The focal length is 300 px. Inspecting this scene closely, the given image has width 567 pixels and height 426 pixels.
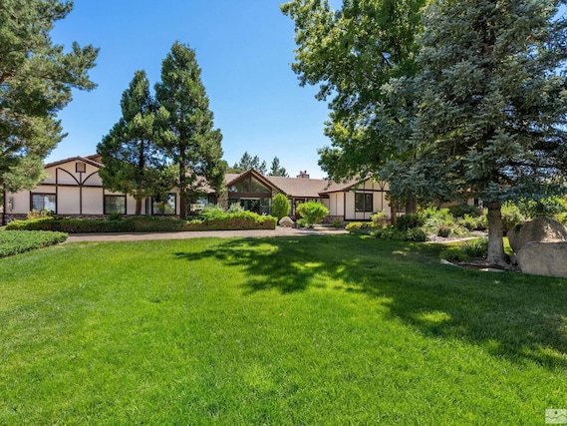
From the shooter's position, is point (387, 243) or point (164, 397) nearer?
point (164, 397)

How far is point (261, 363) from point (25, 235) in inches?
464

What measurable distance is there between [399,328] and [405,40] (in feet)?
39.8

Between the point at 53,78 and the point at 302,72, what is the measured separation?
9.72 m

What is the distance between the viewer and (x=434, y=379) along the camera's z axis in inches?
103

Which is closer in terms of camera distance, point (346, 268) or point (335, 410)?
point (335, 410)

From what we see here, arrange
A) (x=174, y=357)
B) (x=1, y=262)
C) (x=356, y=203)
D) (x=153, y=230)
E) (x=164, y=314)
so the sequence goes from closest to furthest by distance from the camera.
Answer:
(x=174, y=357), (x=164, y=314), (x=1, y=262), (x=153, y=230), (x=356, y=203)

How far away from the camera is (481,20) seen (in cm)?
716

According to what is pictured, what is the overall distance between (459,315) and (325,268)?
3110mm

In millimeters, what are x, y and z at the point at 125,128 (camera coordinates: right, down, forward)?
(-8968, -4801, 17299)

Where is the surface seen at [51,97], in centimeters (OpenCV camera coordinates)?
(-760, -379, 1002)

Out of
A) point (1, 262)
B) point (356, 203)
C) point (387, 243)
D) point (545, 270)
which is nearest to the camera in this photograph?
point (545, 270)

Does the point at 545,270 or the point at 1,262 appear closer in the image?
the point at 545,270

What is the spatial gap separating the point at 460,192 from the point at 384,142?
172 inches

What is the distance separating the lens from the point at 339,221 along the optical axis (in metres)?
24.1

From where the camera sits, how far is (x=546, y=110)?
6470mm

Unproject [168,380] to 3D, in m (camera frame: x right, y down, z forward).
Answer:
(-1.02, 1.50, 2.72)

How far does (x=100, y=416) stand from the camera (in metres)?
2.31

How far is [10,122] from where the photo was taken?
1047cm

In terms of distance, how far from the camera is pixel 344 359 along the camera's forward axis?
117 inches

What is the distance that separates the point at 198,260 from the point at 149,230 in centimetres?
1012

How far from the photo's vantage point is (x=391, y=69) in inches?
447

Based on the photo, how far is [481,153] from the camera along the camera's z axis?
6534 millimetres
